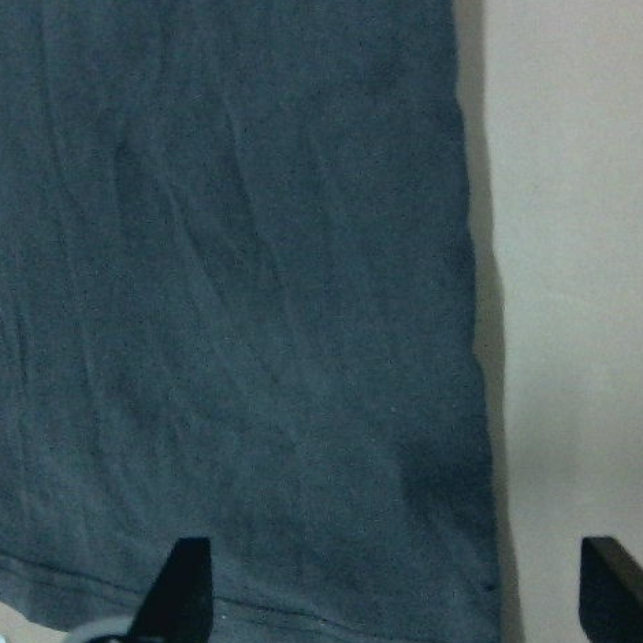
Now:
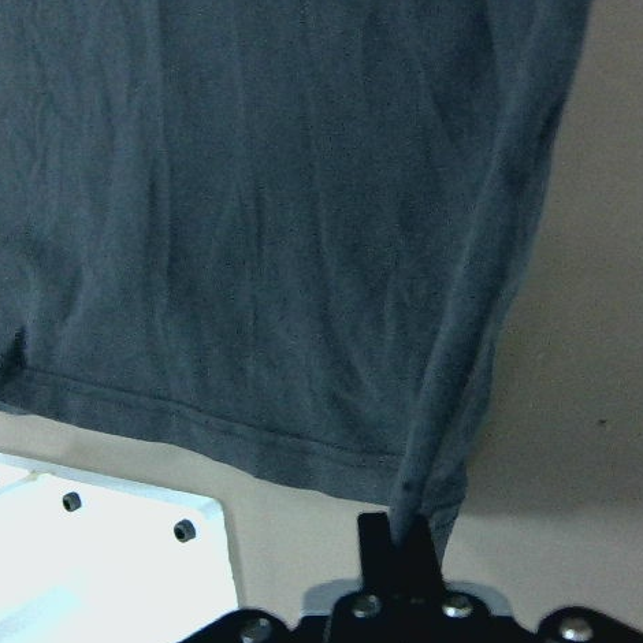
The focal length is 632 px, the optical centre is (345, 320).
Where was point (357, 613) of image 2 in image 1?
on the gripper
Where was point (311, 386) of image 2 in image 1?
[86, 521]
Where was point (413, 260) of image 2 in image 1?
[179, 395]
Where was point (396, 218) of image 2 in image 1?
[158, 351]
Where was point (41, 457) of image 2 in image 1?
out of view
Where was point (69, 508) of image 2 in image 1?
out of view
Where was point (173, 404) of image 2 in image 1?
out of view
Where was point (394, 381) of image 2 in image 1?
[169, 517]
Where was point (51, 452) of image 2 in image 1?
out of view
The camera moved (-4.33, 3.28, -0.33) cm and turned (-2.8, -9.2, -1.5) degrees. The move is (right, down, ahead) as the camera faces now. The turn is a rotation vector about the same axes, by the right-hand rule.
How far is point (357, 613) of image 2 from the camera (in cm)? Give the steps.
Match in image 1: it moves with the camera, so can't triangulate
Estimated depth ≈ 10.7 cm
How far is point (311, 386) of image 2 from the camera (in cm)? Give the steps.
Match in image 1: (86, 521)
Lens distortion: small
Without the rotation = (86, 521) rotated by (2.8, 9.2, 1.5) degrees = (196, 473)
Disparity in x = 196 - 311 = -115 px
Pixels from centre = 196 - 345 = -149 px
Depth = (focal length · move right - pixels from centre · move ahead) / disparity = (632 · (-4.33) - (-149) · (-0.33)) / (-115) = (-2736.56 - 49.17) / (-115) = -2785.73 / (-115) = 24.2 cm
